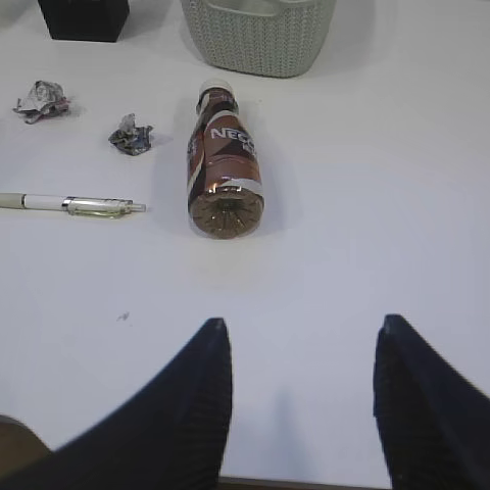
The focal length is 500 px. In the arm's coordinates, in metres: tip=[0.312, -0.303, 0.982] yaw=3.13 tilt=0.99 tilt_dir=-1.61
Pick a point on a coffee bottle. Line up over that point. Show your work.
Coffee bottle: at (226, 196)
Going straight down, the gripper lands at: (278, 458)
Error right in the picture ≈ -0.042 m
Error up in the picture ≈ 0.171 m
Picture right, in the arm's axes = (cos(yaw), sin(yaw)) = (cos(3.13), sin(3.13)) = (-1.000, 0.012)
Picture up, in the arm's axes = (-sin(yaw), cos(yaw)) = (-0.012, -1.000)
Move = error right × picture right + error up × picture up = -0.042 × (-1.000, 0.012) + 0.171 × (-0.012, -1.000) = (0.040, -0.172) m
New position = tip + move = (0.312, -0.303) + (0.040, -0.172) = (0.352, -0.475) m
Length of the move = √(0.040² + (-0.172)²) = 0.177 m
Lined up to begin with (within 0.02 m)? 0.177 ≥ 0.02, so no
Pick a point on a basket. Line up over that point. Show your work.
Basket: at (268, 38)
Going straight down, the gripper lands at: (278, 458)
Error right in the picture ≈ -0.014 m
Error up in the picture ≈ 0.375 m
Picture right, in the arm's axes = (cos(yaw), sin(yaw)) = (cos(3.13), sin(3.13)) = (-1.000, 0.012)
Picture up, in the arm's axes = (-sin(yaw), cos(yaw)) = (-0.012, -1.000)
Move = error right × picture right + error up × picture up = -0.014 × (-1.000, 0.012) + 0.375 × (-0.012, -1.000) = (0.009, -0.375) m
New position = tip + move = (0.312, -0.303) + (0.009, -0.375) = (0.321, -0.678) m
Length of the move = √(0.009² + (-0.375)²) = 0.375 m
Lined up to begin with (within 0.02 m)? 0.375 ≥ 0.02, so no
